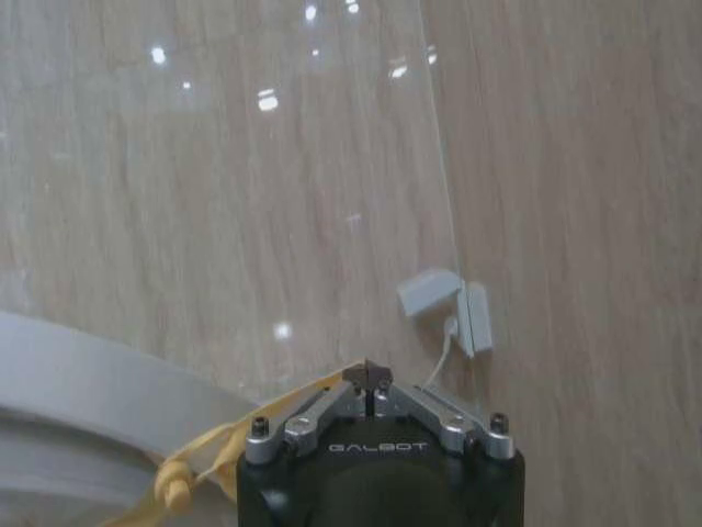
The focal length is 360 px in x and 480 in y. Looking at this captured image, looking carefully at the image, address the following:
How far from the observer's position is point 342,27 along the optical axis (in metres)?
0.738

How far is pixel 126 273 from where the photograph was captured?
2.435 feet

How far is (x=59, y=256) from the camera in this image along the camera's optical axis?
0.744 meters

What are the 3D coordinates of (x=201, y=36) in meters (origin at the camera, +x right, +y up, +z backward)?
(-0.320, 0.364, -0.743)

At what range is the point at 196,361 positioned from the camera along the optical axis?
740 mm

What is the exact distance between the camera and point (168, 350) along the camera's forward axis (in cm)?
74.3

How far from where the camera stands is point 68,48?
74.5cm

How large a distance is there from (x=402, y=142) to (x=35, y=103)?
0.773 m

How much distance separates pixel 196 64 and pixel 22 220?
443mm

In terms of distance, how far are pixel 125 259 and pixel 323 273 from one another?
0.415 meters

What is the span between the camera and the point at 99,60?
2.442 feet

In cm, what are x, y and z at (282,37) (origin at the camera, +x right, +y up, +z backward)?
(-14.9, 36.1, -74.1)

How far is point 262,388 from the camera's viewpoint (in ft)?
2.481

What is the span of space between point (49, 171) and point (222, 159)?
366 millimetres

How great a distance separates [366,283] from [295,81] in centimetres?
34.9

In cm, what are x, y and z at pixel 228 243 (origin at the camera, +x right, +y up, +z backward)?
(-26.3, 4.0, -74.5)

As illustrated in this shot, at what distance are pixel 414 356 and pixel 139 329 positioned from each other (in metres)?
0.576

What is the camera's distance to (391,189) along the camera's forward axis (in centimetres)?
73.7
